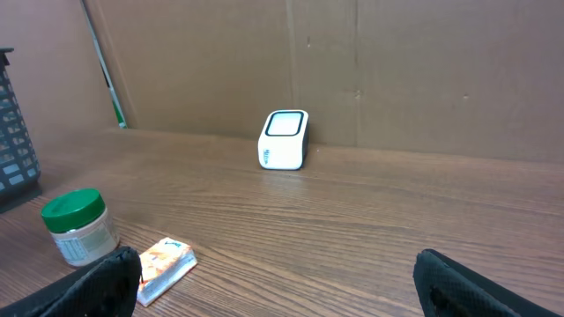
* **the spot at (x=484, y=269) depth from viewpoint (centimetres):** 30.4
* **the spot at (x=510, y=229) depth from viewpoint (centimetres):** 35.5
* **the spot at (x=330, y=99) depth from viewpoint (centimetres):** 62.3
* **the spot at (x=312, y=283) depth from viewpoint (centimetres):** 31.4
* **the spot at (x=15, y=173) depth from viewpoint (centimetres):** 50.9
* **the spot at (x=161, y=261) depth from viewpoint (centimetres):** 32.8
